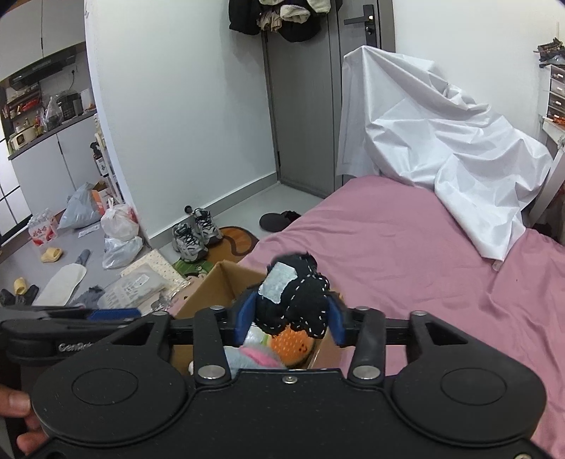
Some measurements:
In this photo, of the box at 212,288 and the point at 391,236, the more distant one is the point at 391,236.
The distance from the point at 460,186 to the box at 212,288 is 58.3 centimetres.
By my estimate, the point at 102,242 is 133.0 centimetres from the camera.
Of the two, the point at 263,205 and the point at 340,105, the farther is the point at 263,205.
By my estimate, the point at 460,186 is 53.4 centimetres from the camera.
Going straight from the point at 263,205 to the point at 189,31 covers 106.4 centimetres.
